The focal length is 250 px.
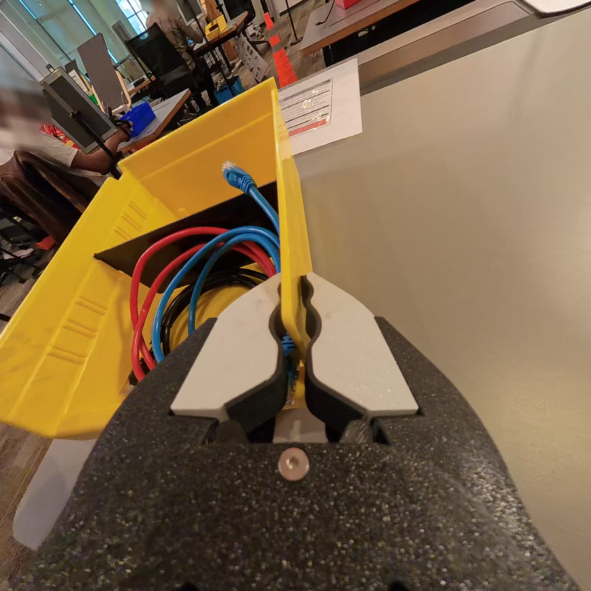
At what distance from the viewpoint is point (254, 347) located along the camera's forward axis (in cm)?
8.2

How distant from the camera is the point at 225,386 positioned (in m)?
0.069

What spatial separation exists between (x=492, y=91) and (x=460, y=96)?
0.030 metres

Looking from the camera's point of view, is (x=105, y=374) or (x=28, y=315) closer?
(x=28, y=315)

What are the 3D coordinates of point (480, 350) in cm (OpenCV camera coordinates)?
(11.3, 3.3, 15.1)

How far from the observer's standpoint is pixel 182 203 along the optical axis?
33.8 centimetres

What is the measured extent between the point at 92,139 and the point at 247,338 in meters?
1.984

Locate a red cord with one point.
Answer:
[134,288]

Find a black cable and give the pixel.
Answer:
(166, 323)

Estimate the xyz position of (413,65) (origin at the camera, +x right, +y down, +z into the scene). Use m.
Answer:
(0.178, -0.347, 0.374)

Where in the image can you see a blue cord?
[255,198]

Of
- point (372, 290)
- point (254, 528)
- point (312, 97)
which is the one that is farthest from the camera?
point (312, 97)

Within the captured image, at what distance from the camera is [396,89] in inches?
13.99

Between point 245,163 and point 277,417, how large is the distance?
283mm

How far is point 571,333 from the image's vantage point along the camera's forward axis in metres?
0.139

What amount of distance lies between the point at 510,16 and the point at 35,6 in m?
8.407

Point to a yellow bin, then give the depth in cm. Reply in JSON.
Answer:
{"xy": [80, 319], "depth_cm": 21.1}

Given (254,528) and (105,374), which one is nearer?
(254,528)

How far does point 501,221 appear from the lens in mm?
190

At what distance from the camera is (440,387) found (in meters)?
0.069

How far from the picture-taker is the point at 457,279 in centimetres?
17.9
